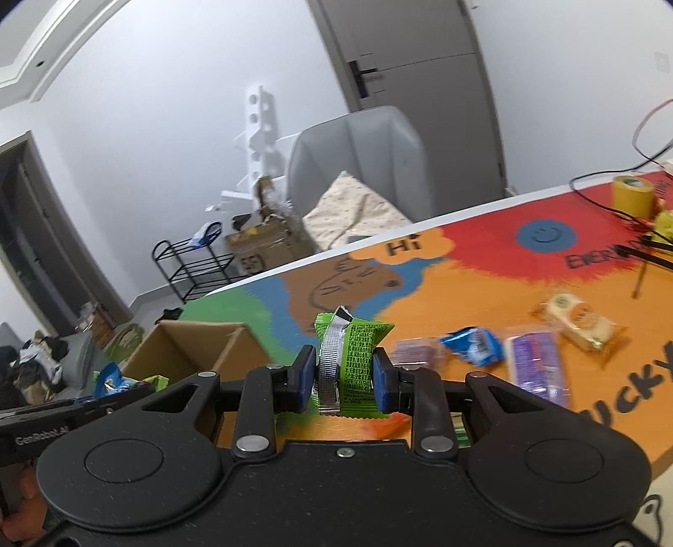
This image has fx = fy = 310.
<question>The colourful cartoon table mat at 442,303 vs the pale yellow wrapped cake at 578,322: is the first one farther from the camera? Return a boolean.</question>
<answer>true</answer>
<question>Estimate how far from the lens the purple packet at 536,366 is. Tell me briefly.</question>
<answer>Maybe 211 mm.</answer>
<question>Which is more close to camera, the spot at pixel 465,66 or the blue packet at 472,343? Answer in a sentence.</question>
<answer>That would be the blue packet at 472,343.</answer>
